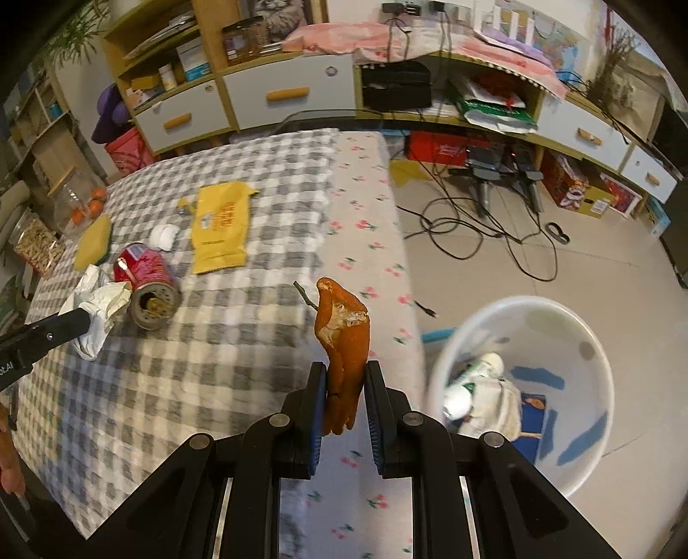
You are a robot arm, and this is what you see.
Q1. Kindly provide the distance between the spot at 170,402 and the spot at 505,331.
(1) 12.2 in (2) 22.2 in (3) 40.6 in (4) 74.0 in
A1. 1

Q2. Can you tell how far the spot at 276,122 is from the camera?
(1) 24.2 in (2) 14.8 in
A2. 1

Q3. Between the spot at 428,155 and the spot at 452,220, what's the distance?
(1) 10.8 in (2) 5.8 in
A3. 1

Q4. From the camera, how far is the spot at 428,155?
(1) 17.9 in (2) 28.6 in (3) 45.6 in (4) 72.8 in
A4. 2

Q5. Not the pixel distance, the real one: how far is the spot at 505,264 from the spot at 276,122?
(1) 48.1 in (2) 28.6 in
A5. 2

Q6. Out of the spot at 170,402 and the spot at 452,220, which one is the farther away?
(1) the spot at 452,220 (2) the spot at 170,402
A6. 1

